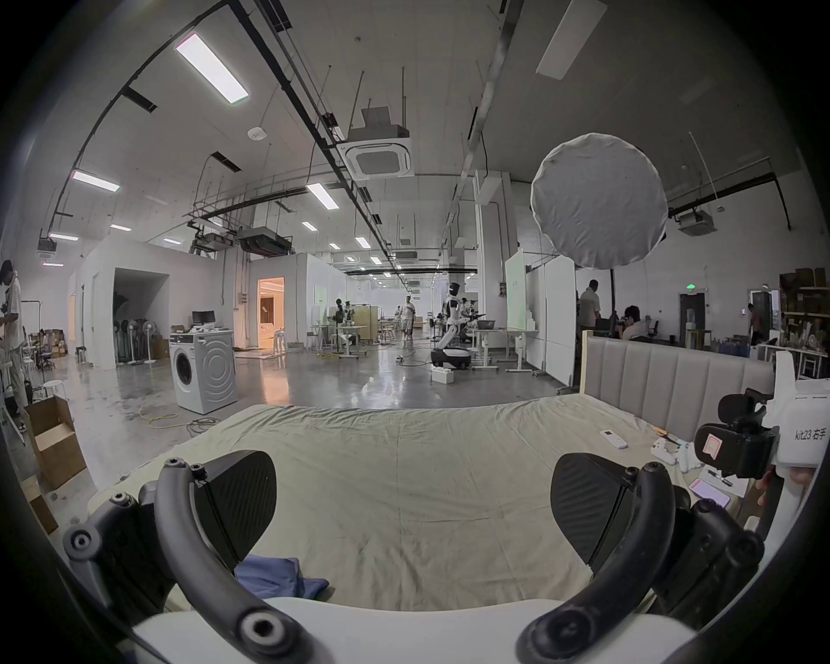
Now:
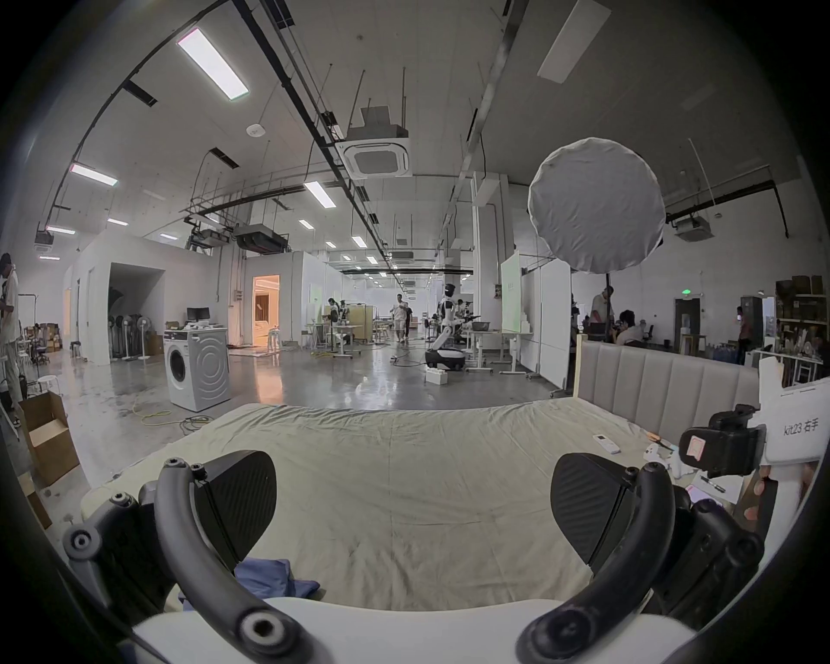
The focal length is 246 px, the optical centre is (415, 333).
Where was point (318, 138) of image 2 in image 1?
[319, 140]
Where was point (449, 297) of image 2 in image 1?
[454, 296]
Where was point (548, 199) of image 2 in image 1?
[550, 195]
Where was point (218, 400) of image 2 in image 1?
[224, 402]
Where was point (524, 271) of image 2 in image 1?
[528, 269]
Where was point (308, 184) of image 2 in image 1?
[310, 186]
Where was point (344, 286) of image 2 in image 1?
[348, 287]
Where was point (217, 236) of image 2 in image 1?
[220, 240]
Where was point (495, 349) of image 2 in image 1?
[500, 348]
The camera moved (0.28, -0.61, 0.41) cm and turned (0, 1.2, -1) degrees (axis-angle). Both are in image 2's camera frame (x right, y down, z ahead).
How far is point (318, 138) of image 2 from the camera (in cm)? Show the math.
In image 1: (319, 140)
Lens distortion: too large to triangulate
Estimated depth ≈ 269.2 cm
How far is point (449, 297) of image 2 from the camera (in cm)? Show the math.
In image 1: (454, 296)
Lens distortion: small
Corrected for the turn = (454, 296) rotated by (0, -1.2, 1) degrees = (449, 297)
Parallax in x = 449 - 449 = 0 px, too small to triangulate
Estimated depth ≈ 436.6 cm
